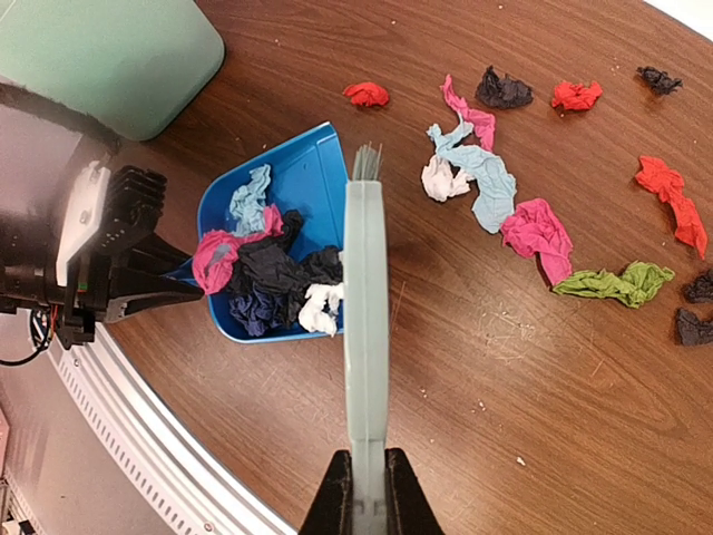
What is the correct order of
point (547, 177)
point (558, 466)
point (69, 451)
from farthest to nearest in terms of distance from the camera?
1. point (69, 451)
2. point (547, 177)
3. point (558, 466)

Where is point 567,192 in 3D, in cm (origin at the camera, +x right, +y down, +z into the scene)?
(17.7, -6.2, 28.9)

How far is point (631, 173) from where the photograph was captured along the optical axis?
0.901 ft

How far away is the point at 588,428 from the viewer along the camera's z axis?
25.2 cm

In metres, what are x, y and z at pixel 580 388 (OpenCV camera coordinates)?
(0.177, 0.100, 0.260)

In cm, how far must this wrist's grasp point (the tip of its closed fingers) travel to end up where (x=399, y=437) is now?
21.9

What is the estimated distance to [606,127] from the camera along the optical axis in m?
0.286

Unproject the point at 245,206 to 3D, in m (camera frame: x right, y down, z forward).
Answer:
(-0.078, -0.039, 0.244)

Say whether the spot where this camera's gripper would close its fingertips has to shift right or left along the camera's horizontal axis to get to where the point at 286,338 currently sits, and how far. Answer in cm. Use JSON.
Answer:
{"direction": "left", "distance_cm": 4.7}

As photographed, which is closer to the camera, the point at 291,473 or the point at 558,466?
the point at 558,466

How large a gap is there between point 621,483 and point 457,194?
0.959 feet

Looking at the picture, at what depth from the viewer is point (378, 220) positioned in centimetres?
9.4

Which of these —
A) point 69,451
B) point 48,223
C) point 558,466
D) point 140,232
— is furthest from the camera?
point 69,451

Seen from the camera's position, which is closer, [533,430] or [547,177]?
[533,430]

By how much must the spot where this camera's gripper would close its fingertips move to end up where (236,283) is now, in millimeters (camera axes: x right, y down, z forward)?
(-82, -43, 142)

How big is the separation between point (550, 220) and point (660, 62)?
9.71 inches

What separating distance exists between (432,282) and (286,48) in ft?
1.047

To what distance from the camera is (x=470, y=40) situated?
13.18 inches

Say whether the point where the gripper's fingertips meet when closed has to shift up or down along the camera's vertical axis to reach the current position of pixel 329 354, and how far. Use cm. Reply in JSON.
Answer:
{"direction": "down", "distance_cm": 2.2}

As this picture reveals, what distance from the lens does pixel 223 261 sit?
229 millimetres

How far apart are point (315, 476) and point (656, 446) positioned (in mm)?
305

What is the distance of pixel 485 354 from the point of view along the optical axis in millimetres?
285

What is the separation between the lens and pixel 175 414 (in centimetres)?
34.8

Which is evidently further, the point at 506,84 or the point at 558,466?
the point at 506,84

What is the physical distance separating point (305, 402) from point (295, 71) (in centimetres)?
34.3

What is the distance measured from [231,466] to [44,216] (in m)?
0.280

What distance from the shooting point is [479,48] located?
0.331m
